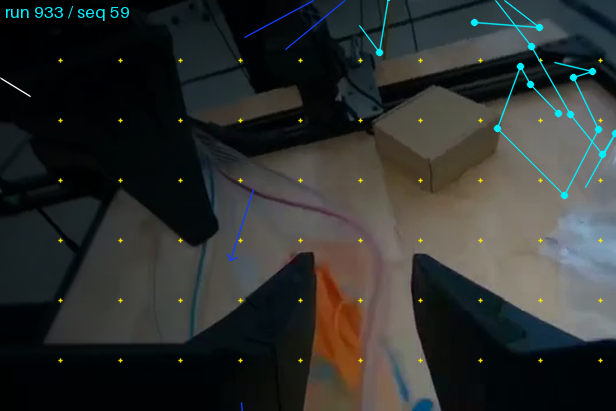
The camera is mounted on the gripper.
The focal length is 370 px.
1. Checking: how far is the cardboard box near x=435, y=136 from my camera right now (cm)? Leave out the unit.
42
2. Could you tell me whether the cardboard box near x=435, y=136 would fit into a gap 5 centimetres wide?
no
